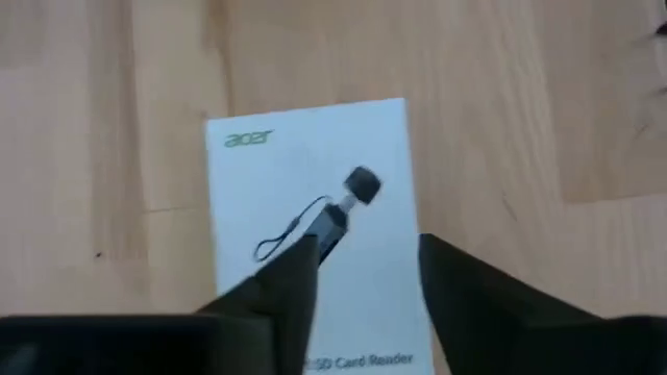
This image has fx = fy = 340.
1. Relative to the gripper's current aim, how far over and up or down is the white box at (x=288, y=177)? Round it.
3 cm left / 1 cm up.
2. In gripper-forward terms, how far away is the white box from the tips? Round it.
4 cm.
